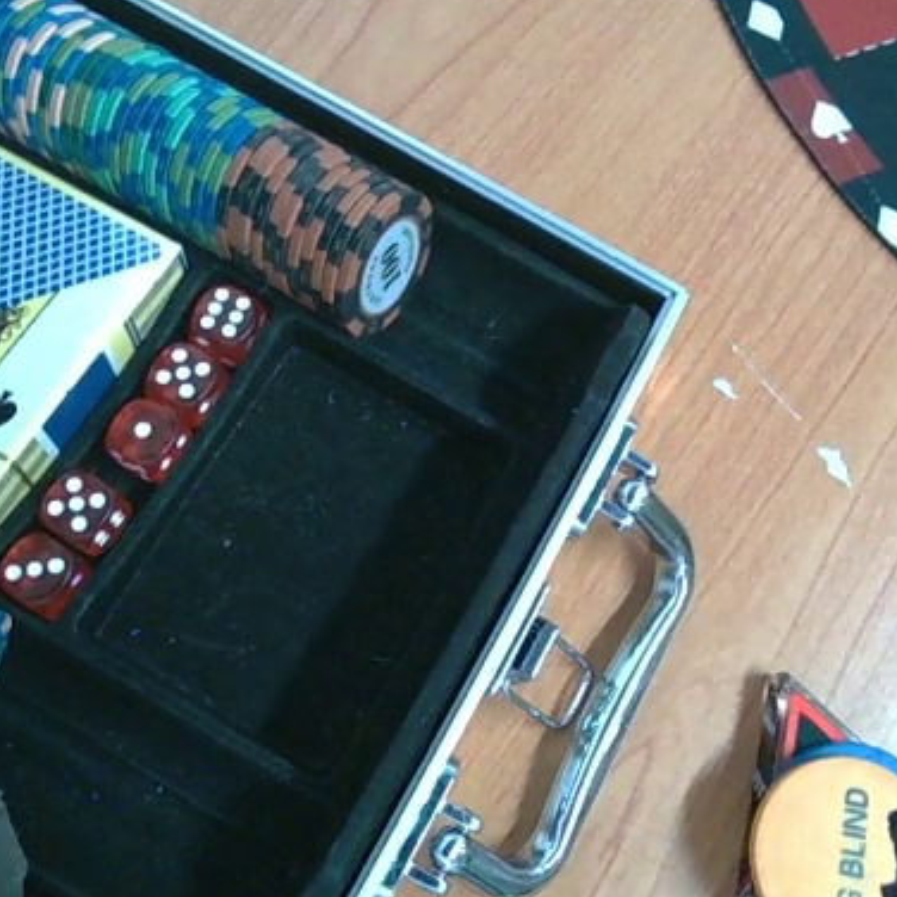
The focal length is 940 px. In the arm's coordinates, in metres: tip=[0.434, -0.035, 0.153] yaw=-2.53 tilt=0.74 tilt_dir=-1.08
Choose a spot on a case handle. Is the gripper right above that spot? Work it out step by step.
Case handle: at (459, 855)
Going straight down, the gripper lands at: (400, 816)
Gap right in the image ≈ 0.013 m
Gap up in the image ≈ -0.009 m
Image right, in the arm's axes = (cos(yaw), sin(yaw)) = (cos(-2.53), sin(-2.53)) = (-0.819, -0.574)
Image up, in the arm's axes = (-sin(yaw), cos(yaw)) = (0.574, -0.819)
Move = gap right × image right + gap up × image up = 0.013 × (-0.819, -0.574) + (-0.009) × (0.574, -0.819) = (-0.016, 0.000) m
New position = tip + move = (0.434, -0.035) + (-0.016, 0.000) = (0.418, -0.035) m
Length of the move = √((-0.016)² + 0.000²) = 0.016 m
Lined up (within 0.02 m)? 0.016 < 0.02, so yes
